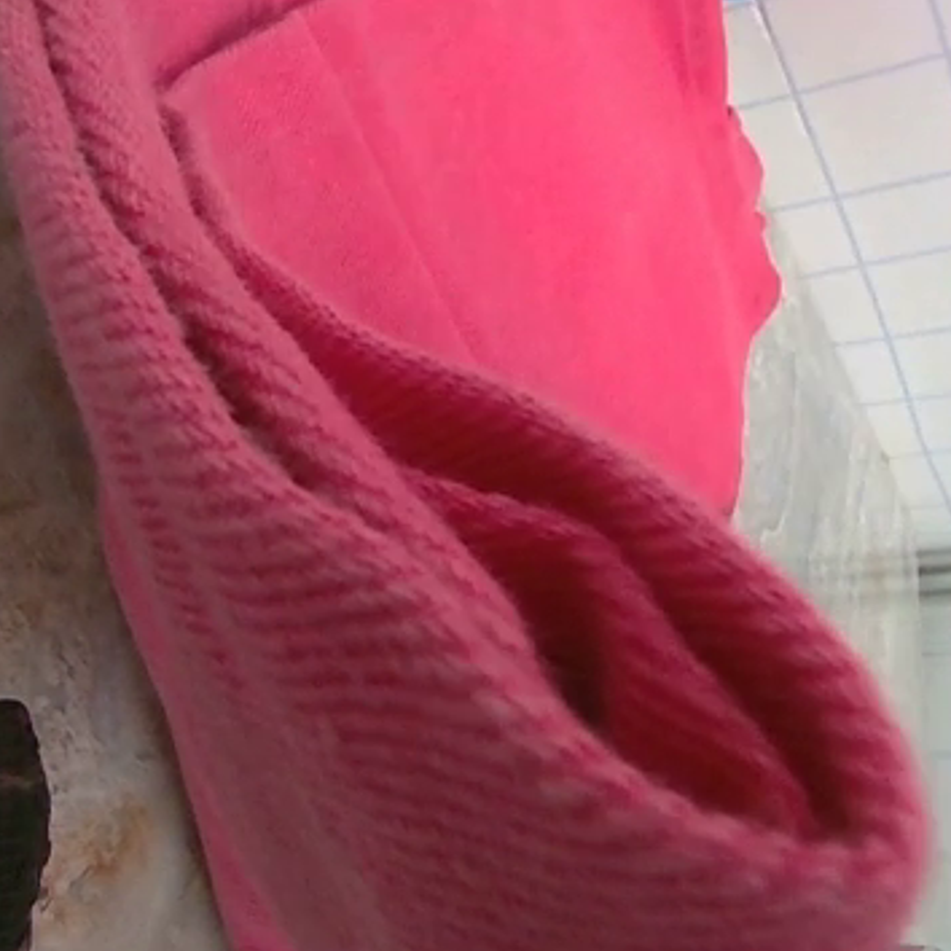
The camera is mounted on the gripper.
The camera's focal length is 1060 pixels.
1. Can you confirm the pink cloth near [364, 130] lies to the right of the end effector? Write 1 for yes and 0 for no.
0
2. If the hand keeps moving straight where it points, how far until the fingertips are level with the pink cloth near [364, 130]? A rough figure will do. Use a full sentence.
Measured along the approach axis, the fingertips are short of the pink cloth near [364, 130] by 16 centimetres.
